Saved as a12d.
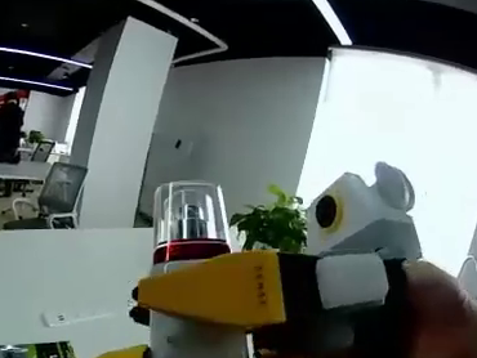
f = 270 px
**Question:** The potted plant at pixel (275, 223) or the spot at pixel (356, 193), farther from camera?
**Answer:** the potted plant at pixel (275, 223)

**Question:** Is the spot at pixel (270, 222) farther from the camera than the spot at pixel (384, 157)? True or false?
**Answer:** false

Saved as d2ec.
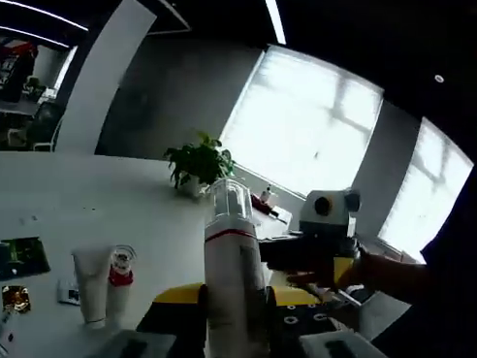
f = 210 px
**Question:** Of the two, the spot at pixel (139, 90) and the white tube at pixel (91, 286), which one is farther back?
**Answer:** the spot at pixel (139, 90)

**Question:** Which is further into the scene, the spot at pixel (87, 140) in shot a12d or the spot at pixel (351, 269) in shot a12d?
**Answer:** the spot at pixel (87, 140) in shot a12d

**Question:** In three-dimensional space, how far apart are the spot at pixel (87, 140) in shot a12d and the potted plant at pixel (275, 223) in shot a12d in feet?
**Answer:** 8.0 ft

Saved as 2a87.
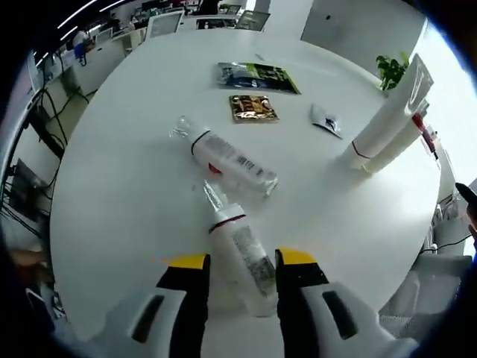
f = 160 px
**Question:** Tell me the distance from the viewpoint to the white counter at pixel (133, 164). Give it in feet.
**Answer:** 0.5 ft

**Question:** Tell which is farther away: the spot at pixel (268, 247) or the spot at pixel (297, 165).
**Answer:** the spot at pixel (297, 165)

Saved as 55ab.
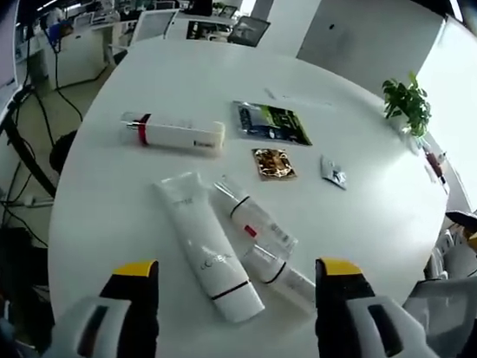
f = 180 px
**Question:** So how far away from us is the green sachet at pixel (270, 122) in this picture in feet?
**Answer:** 1.2 ft

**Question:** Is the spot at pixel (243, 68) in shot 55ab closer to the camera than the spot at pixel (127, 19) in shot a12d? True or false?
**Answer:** true

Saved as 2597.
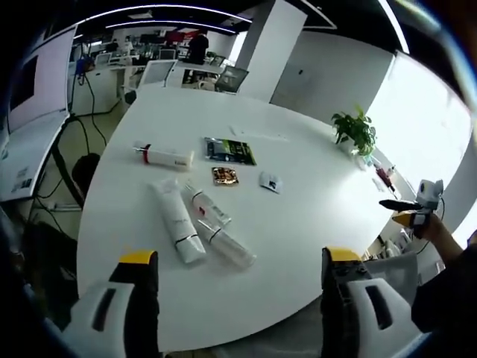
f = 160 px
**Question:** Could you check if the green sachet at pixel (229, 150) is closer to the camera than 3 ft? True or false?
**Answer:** true

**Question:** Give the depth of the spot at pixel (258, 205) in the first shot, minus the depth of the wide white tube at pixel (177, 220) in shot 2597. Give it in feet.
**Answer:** 8.5 ft

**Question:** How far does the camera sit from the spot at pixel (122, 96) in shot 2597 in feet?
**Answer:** 4.2 ft

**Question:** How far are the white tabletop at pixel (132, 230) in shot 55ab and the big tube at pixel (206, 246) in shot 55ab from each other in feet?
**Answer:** 0.3 ft

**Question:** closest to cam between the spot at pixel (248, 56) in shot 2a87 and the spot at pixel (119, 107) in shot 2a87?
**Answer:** the spot at pixel (119, 107) in shot 2a87

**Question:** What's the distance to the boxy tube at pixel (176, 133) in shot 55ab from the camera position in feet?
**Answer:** 0.8 ft

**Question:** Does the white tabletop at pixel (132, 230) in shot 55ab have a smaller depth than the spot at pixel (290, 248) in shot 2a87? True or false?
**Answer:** false

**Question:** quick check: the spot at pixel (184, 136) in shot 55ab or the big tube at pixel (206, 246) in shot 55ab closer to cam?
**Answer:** the big tube at pixel (206, 246) in shot 55ab

